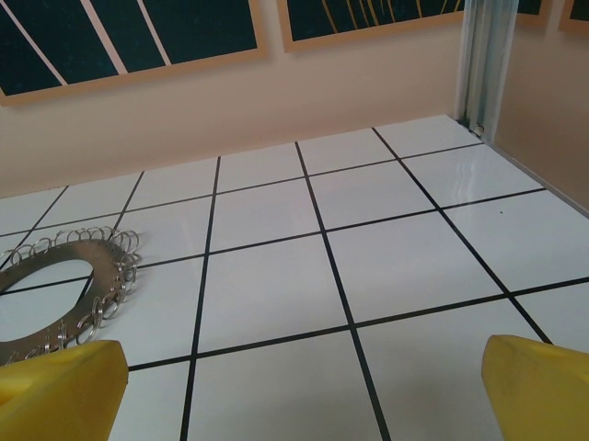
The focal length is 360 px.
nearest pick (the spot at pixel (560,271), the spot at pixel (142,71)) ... spot at pixel (560,271)
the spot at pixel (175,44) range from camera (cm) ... 42.1
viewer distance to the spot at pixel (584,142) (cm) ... 33.3
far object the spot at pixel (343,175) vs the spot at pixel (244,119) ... spot at pixel (244,119)
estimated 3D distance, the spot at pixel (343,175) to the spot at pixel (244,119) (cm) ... 17.3
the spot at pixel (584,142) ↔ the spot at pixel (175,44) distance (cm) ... 43.9
